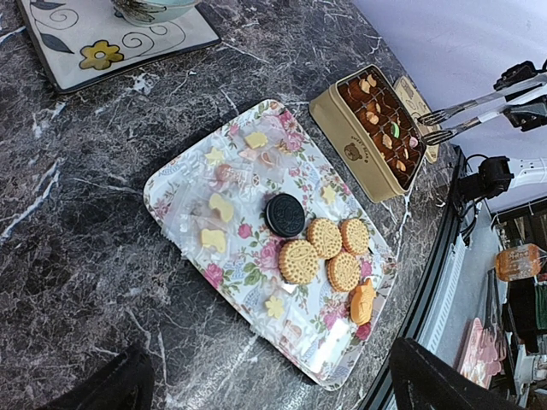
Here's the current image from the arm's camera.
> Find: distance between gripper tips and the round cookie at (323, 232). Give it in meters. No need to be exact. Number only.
0.24
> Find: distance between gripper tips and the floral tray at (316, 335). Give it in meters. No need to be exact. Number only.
0.23
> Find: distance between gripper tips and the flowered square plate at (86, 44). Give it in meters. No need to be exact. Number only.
0.32
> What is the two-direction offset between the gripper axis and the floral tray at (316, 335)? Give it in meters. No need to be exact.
0.05 right; 0.16 down
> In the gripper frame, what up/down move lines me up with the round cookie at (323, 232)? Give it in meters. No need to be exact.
0.07 down
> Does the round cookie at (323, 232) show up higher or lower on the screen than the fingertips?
higher
